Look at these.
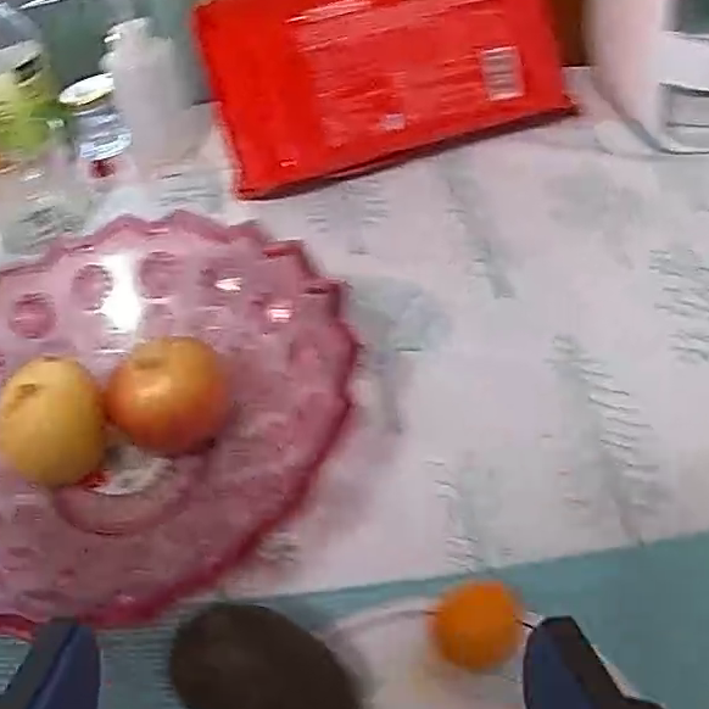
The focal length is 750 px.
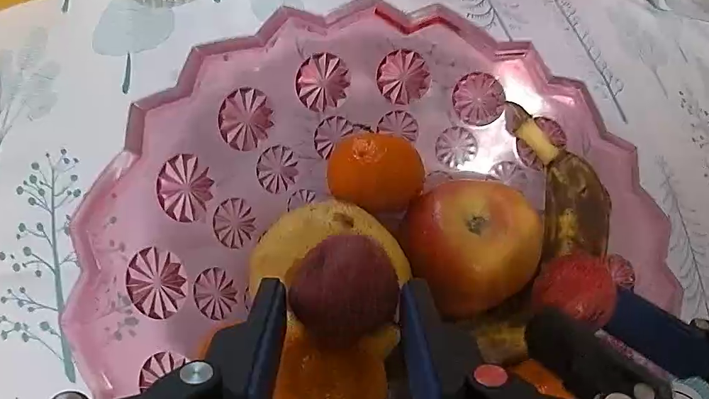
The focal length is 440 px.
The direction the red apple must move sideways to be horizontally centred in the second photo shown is left.
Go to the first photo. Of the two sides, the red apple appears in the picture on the left.
